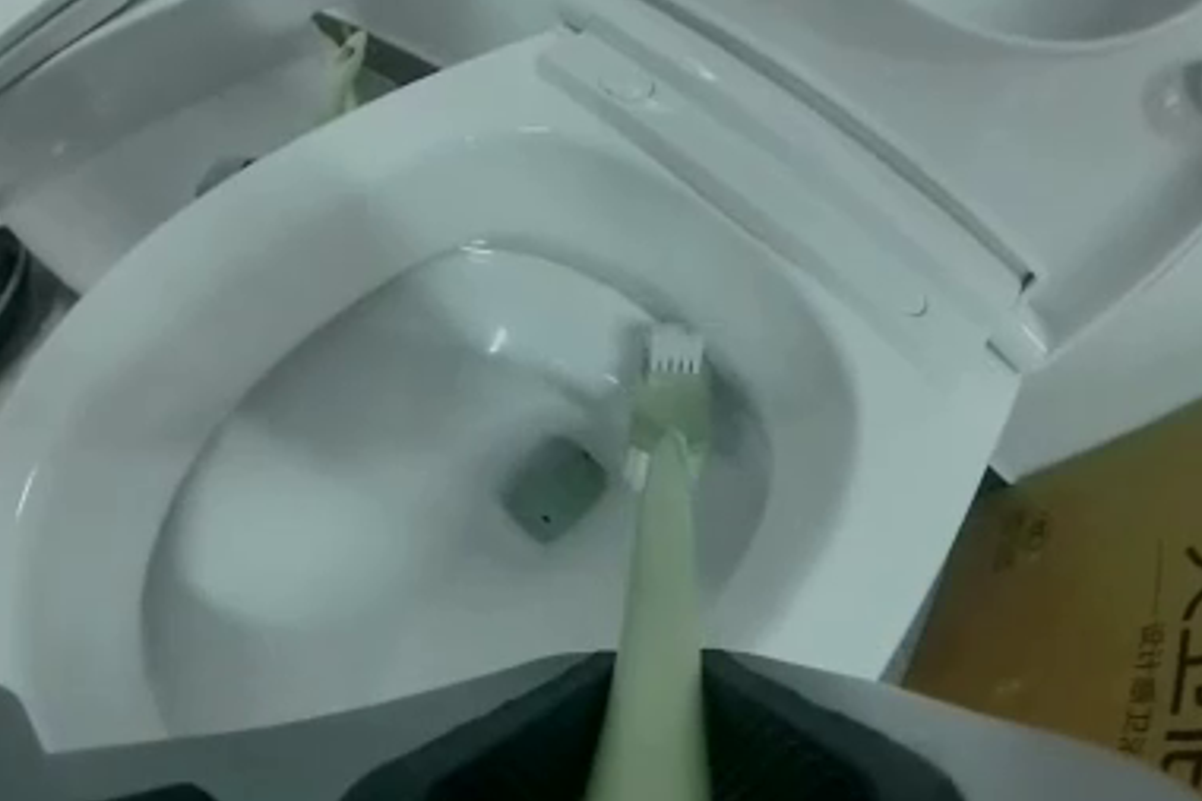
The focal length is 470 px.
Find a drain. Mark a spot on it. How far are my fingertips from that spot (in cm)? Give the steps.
Where the fingertips would meet: pixel (640, 636), depth: about 10.7 cm
Drain: pixel (551, 492), depth: about 41.1 cm
Forward = object depth - fingertip depth = 41.1 - 10.7 = 30.4 cm
Right of the fingertips: about -9.8 cm
Down from the fingertips: about 1.8 cm
Distance = sqrt(forward^2 + right^2 + down^2) = sqrt(30.4^2 + (-9.8)^2 + 1.8^2) = 32.0 cm
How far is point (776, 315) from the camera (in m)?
0.240
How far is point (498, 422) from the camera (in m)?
0.380
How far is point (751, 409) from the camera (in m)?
0.284
